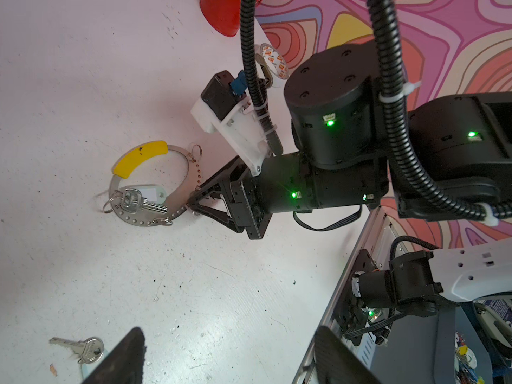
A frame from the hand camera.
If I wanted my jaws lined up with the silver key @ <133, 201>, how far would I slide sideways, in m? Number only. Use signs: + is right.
-0.110
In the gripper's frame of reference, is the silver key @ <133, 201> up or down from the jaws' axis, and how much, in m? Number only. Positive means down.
0.030
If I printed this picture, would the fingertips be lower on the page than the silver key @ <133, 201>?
yes
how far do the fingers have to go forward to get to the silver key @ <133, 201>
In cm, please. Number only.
18.8
